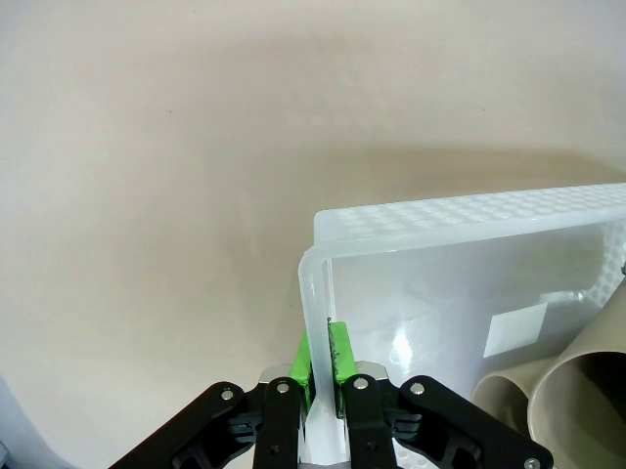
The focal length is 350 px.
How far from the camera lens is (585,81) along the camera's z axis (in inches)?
6.50

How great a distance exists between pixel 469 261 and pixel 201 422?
17.6 cm

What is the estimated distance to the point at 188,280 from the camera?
0.753 ft

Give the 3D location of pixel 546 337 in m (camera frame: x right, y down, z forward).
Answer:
(0.180, 0.076, 0.225)

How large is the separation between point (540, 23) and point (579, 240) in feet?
0.482

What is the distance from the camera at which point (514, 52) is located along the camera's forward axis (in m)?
0.165

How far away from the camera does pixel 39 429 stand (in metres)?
0.339

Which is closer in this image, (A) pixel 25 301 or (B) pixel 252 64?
(B) pixel 252 64

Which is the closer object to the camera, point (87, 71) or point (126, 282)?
point (87, 71)

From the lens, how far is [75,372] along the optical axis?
279 mm

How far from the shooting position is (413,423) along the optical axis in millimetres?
91

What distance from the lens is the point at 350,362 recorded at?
0.114 meters

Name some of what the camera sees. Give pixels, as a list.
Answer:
- tan cups (577, 392)

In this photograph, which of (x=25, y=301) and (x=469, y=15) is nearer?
(x=469, y=15)

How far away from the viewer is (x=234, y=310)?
23.6cm

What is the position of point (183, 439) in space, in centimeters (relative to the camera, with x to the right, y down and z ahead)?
(-3.3, 5.1, 7.7)

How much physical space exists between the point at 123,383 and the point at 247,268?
18.2 centimetres

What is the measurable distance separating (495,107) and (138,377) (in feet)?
1.119
